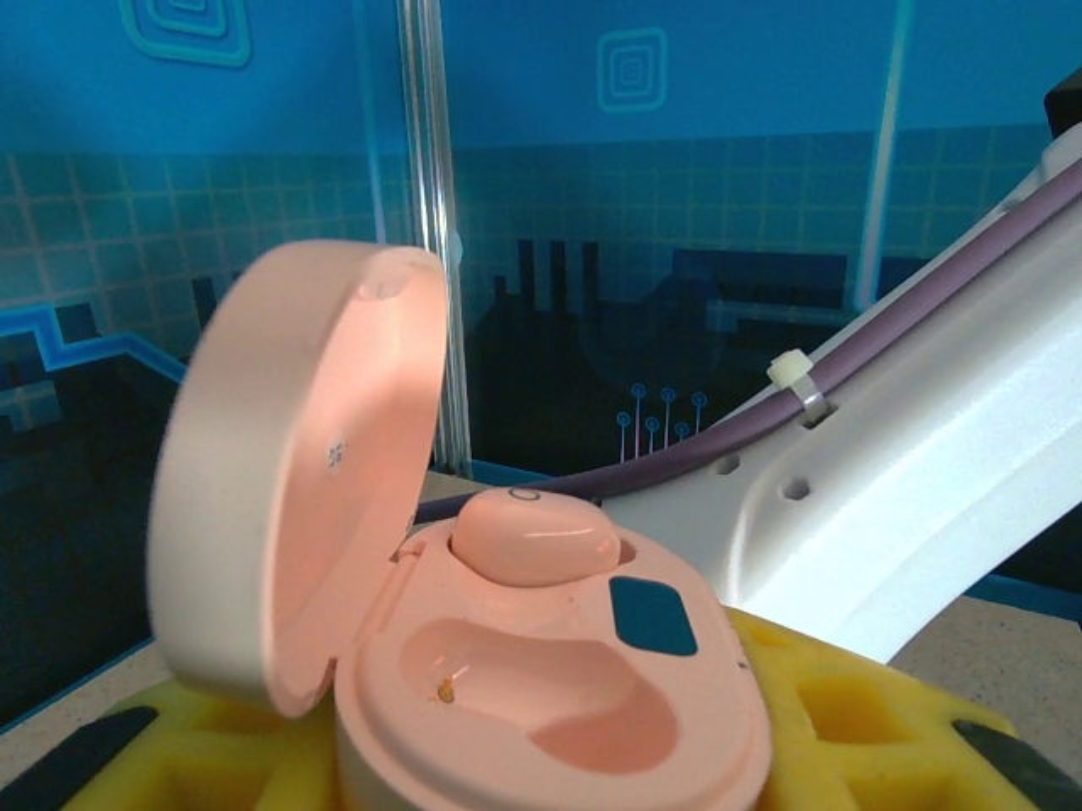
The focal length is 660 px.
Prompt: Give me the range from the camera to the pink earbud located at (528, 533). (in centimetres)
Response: About 8.7 cm.

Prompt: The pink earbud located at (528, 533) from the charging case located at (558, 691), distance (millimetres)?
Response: About 23 mm.

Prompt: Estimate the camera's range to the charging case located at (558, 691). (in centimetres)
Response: The depth is 6.9 cm.

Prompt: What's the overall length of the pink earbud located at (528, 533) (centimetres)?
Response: It's 2.3 cm long.

